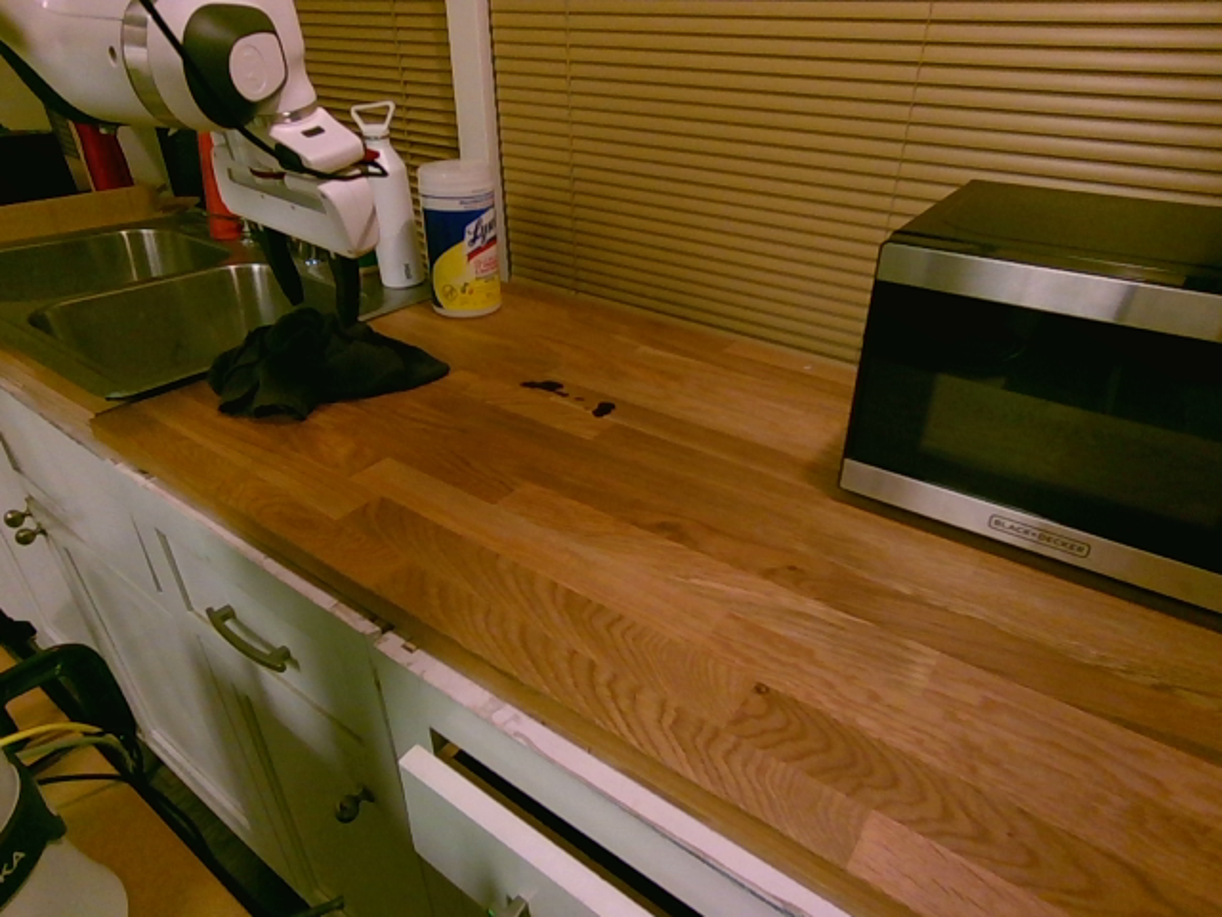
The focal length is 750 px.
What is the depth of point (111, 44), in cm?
53.6
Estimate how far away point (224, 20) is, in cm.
54.4
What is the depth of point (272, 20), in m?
0.589
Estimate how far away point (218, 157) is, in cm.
73.7
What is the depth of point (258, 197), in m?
0.737
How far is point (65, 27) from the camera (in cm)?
53.9
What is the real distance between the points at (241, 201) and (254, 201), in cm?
2.4
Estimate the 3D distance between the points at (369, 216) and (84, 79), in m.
0.225
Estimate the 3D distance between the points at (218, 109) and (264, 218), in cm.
19.6
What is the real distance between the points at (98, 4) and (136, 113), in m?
0.071
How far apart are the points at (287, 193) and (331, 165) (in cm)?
8.2
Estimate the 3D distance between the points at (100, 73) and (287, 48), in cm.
14.5
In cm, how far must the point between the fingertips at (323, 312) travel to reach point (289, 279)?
4.9
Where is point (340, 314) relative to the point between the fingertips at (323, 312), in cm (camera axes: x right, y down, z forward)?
3.2, 0.9, -3.8
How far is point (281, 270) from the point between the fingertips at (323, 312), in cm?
5.9
